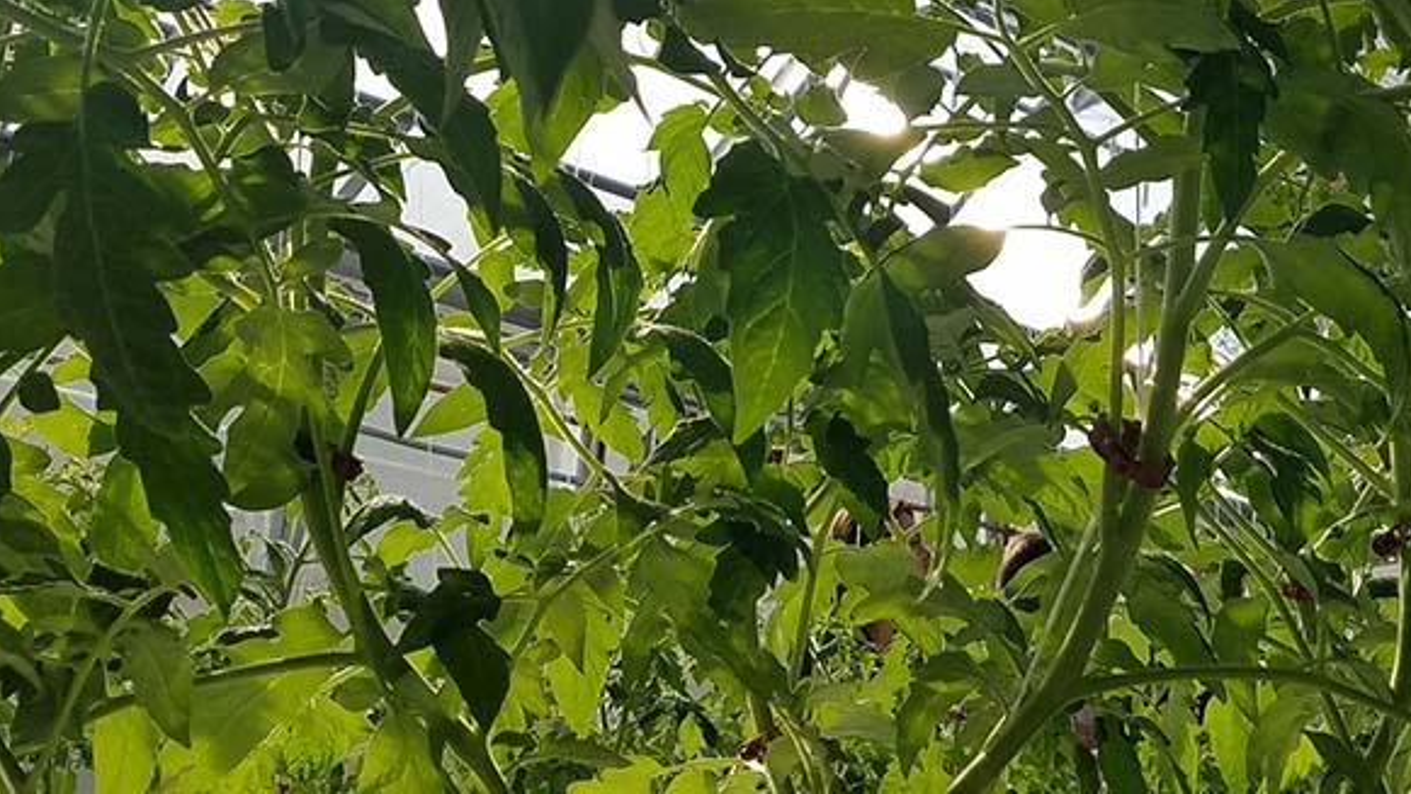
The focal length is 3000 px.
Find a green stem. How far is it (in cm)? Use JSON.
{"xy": [1402, 608], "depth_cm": 149.3}
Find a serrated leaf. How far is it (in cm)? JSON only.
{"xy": [771, 278], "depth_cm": 115.2}
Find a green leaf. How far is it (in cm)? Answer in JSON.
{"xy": [142, 338], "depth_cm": 96.8}
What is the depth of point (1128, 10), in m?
1.212
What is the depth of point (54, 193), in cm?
101.4
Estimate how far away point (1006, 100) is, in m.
1.325
